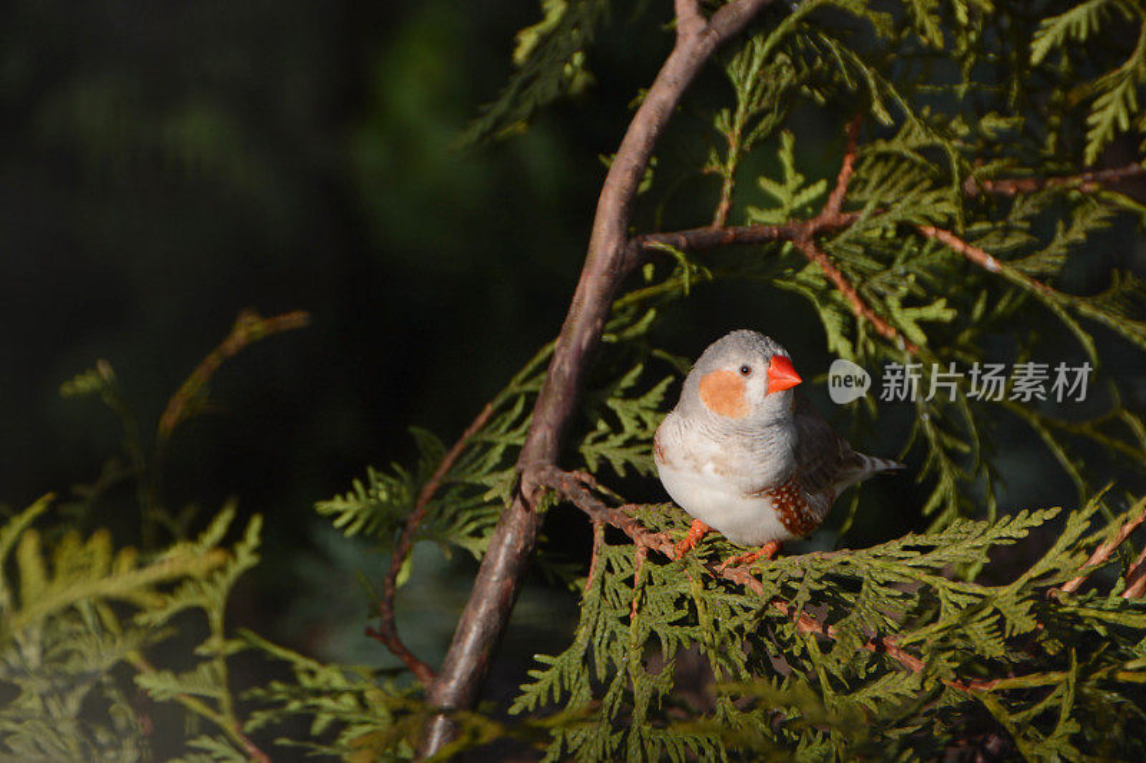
What's the depth of the bare branch at (x=404, y=551) in this frame? 35.7 cm.
Find the depth of the tree branch at (x=739, y=577). 29.3 cm.
Which is farther out, the point at (x=53, y=365) or the small bird at (x=754, y=448)? The point at (x=53, y=365).
What's the camera's distance to the point at (x=272, y=176)? 43.3 cm.
So how far away from us is the point at (x=989, y=317) in this picture? 38.2 cm.
please estimate depth for the point at (x=302, y=168) 43.3 cm.
